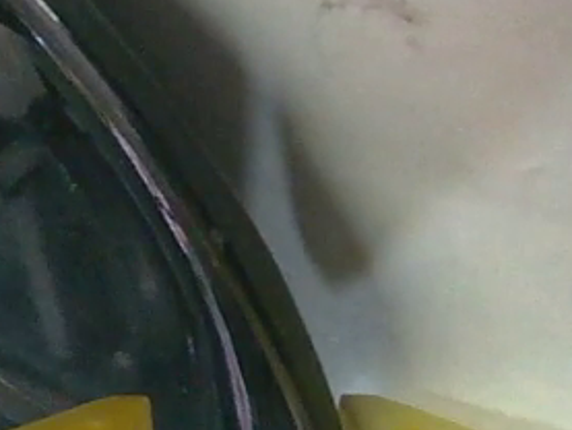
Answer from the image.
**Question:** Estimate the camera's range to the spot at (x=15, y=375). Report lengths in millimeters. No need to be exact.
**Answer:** 121mm

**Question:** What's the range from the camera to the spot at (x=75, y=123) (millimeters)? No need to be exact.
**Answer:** 79mm

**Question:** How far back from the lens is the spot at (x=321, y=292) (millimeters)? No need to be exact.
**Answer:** 88mm

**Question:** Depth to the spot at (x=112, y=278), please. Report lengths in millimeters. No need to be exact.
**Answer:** 93mm

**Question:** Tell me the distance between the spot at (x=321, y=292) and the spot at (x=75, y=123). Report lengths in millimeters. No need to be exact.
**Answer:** 31mm

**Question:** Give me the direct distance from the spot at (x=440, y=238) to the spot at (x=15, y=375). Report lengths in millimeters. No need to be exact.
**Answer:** 75mm

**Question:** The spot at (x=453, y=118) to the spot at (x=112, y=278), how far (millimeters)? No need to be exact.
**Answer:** 46mm

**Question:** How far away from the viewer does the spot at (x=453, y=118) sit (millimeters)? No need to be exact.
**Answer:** 65mm

